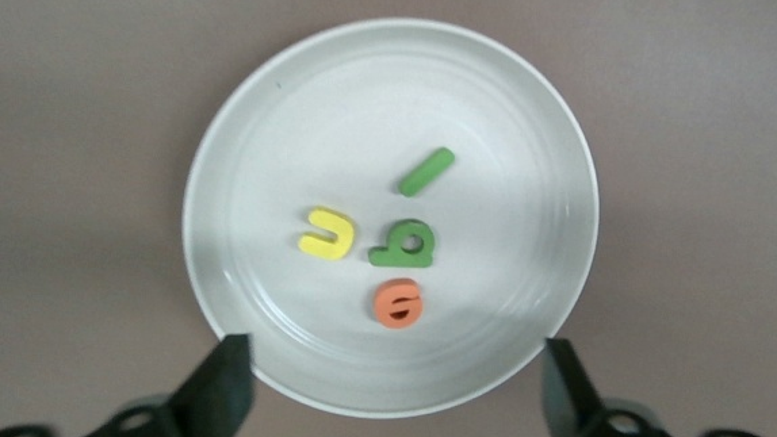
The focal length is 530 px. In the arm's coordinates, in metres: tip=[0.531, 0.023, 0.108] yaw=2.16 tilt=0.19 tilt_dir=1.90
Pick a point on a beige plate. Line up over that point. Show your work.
Beige plate: at (256, 119)
Going straight down, the gripper lands at: (374, 244)
Gap right in the image ≈ -0.053 m
Gap up in the image ≈ 0.066 m
Image right, in the arm's axes = (cos(yaw), sin(yaw)) = (cos(2.16), sin(2.16)) = (-0.556, 0.831)
Image up, in the arm's axes = (-sin(yaw), cos(yaw)) = (-0.831, -0.556)
Move = gap right * image right + gap up * image up = -0.053 * (-0.556, 0.831) + 0.066 * (-0.831, -0.556) = (-0.025, -0.081) m
Goal = tip + move = (0.531, 0.023) + (-0.025, -0.081) = (0.506, -0.058) m
Length of the move = sqrt((-0.025)^2 + (-0.081)^2) = 0.085 m
Lined up already (within 0.02 m)? 0.085 >= 0.02, so no
